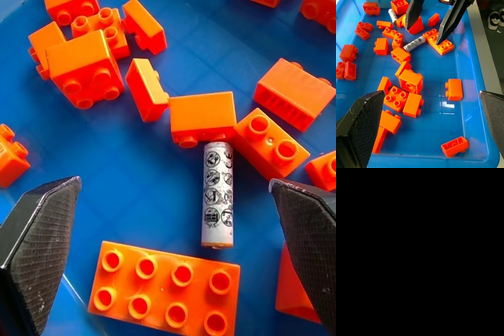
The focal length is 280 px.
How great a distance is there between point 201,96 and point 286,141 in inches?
1.72

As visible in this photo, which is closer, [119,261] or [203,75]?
[119,261]

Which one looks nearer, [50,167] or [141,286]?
[141,286]

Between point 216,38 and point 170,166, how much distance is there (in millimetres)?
83

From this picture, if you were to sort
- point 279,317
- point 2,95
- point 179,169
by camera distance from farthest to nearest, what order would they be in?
1. point 2,95
2. point 179,169
3. point 279,317

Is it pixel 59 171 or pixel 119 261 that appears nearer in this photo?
pixel 119 261

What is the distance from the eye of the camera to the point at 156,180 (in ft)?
0.458

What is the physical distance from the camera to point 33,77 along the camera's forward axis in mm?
169

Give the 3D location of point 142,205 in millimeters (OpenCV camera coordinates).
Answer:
(-13, 19, 137)

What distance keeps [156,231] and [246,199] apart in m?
0.045

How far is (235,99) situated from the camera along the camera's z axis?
5.86 inches

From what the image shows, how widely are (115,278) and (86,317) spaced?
0.024m

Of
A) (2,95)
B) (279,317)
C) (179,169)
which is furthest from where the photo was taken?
(2,95)

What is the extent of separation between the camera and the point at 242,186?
0.439ft

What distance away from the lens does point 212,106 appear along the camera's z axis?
5.20 inches

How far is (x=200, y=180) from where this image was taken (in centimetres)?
13.7

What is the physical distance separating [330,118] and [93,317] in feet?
0.483

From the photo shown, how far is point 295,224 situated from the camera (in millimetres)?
86

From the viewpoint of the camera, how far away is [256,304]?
11.8 centimetres

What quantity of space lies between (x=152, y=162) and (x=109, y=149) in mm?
25

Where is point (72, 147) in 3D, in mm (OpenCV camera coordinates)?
(-53, -12, 151)

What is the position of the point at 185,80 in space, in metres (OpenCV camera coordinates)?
(0.010, -0.049, 0.156)

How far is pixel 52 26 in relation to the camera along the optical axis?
0.159 meters
